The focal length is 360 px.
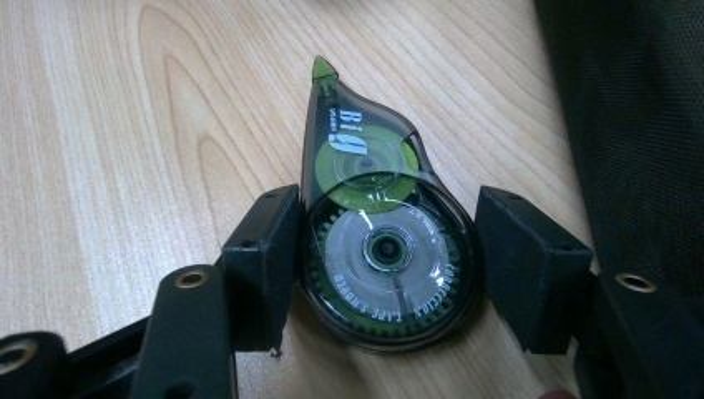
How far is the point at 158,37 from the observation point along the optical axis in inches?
6.19

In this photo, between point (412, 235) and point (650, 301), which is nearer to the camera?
point (650, 301)

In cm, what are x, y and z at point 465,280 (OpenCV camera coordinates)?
(2.6, 1.8, 8.2)

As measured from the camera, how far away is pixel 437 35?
157 millimetres

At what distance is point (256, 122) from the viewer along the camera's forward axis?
13.3cm

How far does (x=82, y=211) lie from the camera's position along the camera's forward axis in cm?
11.5

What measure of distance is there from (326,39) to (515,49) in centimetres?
8.1

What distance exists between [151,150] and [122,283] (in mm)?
48

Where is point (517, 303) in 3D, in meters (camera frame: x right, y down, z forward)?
(0.035, 0.022, 0.077)

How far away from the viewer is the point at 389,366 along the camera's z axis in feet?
0.288

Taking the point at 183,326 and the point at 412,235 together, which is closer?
the point at 183,326

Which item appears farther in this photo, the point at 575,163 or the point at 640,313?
the point at 575,163

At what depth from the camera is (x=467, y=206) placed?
0.113 meters

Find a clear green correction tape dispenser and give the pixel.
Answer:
[382,250]

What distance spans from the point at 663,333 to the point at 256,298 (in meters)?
0.068

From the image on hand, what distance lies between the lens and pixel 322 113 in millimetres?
100

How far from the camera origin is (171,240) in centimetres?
11.0

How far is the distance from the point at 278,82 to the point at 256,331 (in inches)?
4.03
